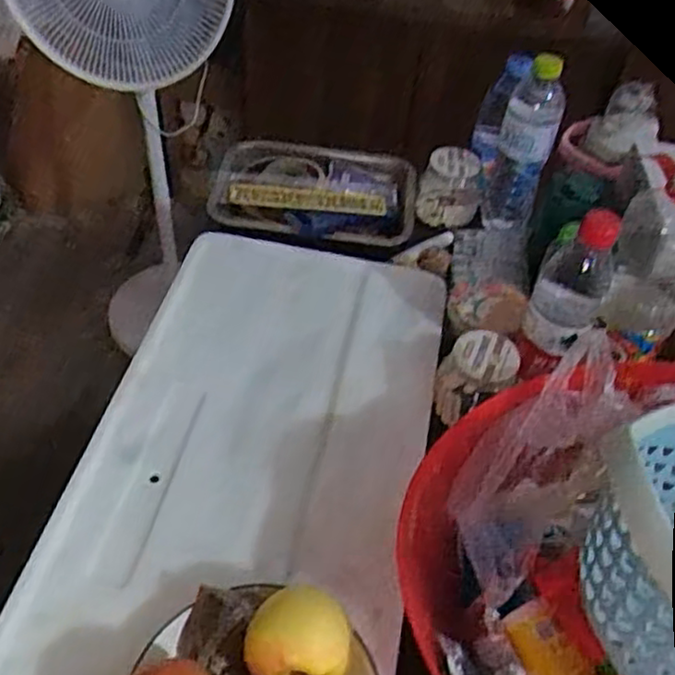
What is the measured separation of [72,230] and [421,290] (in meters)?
1.445

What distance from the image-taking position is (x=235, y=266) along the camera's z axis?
0.822 meters

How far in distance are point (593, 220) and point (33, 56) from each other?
186.0 cm

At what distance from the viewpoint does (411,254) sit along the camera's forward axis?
871 millimetres

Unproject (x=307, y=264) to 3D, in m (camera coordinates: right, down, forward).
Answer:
(-0.034, -0.083, 0.810)

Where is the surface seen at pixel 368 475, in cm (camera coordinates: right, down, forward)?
(2.8, 12.4, 64.3)

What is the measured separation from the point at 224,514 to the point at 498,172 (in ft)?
1.701

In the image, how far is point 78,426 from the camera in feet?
5.431

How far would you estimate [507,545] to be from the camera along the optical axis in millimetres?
528

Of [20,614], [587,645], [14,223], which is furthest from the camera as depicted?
[14,223]

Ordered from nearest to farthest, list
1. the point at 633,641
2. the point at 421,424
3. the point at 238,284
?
the point at 633,641 < the point at 421,424 < the point at 238,284

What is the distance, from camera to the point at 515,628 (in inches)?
20.26

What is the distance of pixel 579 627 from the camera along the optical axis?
19.07 inches

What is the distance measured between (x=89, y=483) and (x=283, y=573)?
0.194 m

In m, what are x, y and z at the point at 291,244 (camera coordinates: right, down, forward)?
(-0.054, -0.109, 0.841)

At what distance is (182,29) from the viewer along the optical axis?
1.330 metres

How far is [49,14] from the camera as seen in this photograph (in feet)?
4.098

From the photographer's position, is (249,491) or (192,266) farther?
(192,266)

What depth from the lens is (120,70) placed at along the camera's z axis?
3.861ft

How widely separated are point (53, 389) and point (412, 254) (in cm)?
125.1

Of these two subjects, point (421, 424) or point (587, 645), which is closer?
point (587, 645)

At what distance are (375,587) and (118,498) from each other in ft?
0.782

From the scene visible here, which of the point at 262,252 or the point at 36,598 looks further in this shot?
the point at 262,252
